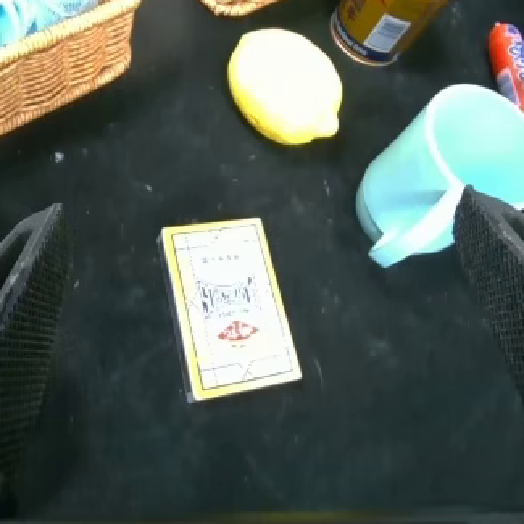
- How long is the box?
- My estimate is 0.096 m.
- Does the box have a width larger than 0.08 m? Answer yes or no.
- No.
